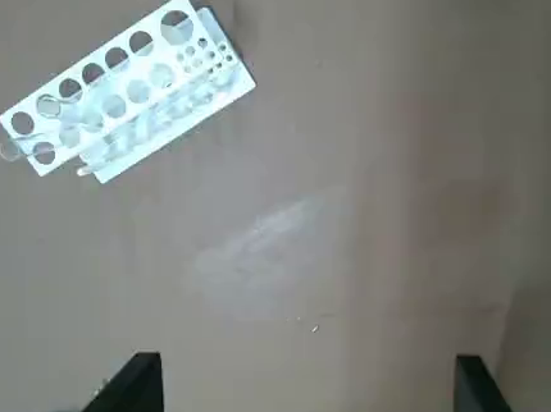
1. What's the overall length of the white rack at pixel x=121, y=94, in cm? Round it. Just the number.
24
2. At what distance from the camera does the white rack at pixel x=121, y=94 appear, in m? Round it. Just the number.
0.47
